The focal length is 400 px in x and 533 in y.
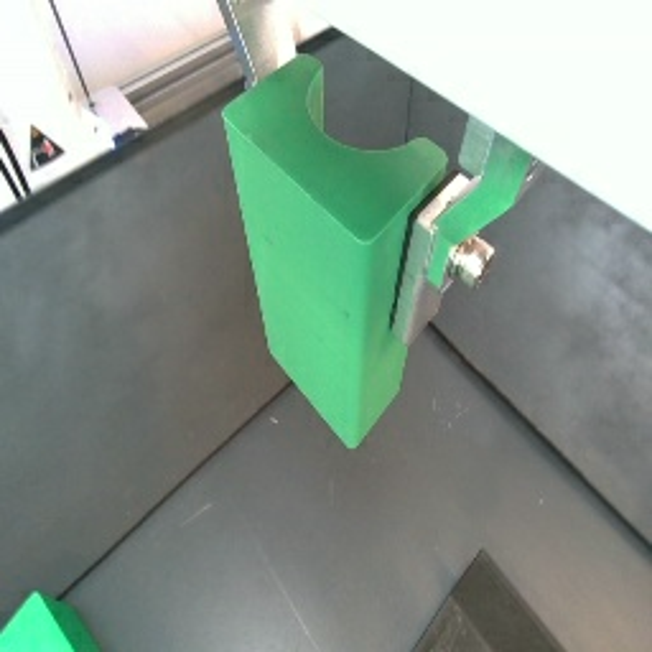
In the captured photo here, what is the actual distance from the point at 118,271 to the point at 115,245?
1.6 cm

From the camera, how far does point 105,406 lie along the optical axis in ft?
1.097

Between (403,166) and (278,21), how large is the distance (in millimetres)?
64

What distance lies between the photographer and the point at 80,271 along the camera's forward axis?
0.320m

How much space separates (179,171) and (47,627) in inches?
11.05

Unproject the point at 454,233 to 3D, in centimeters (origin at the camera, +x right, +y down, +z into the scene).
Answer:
(3.6, -1.9, 10.6)

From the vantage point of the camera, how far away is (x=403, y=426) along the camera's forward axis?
39.6 cm

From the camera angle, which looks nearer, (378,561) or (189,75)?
(378,561)

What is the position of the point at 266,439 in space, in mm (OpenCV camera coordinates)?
(-51, 82, 393)

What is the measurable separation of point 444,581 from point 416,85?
39.2 cm

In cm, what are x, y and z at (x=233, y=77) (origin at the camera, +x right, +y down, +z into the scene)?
(-17.4, -38.4, 80.9)

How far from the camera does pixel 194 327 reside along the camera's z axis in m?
0.365

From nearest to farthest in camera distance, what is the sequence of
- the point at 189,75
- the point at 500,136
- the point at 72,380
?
the point at 500,136 < the point at 72,380 < the point at 189,75

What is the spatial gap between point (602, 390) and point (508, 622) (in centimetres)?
17.5

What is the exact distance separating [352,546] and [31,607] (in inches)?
9.60

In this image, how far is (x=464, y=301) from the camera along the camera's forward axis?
421 mm

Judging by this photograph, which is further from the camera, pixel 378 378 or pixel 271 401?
pixel 271 401

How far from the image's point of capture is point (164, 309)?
0.352 meters

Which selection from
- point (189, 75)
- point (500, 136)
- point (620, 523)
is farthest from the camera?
point (189, 75)

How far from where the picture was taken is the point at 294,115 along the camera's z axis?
126 millimetres

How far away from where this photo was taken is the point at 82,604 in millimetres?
329

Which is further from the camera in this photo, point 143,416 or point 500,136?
point 143,416

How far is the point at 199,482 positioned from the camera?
374 mm
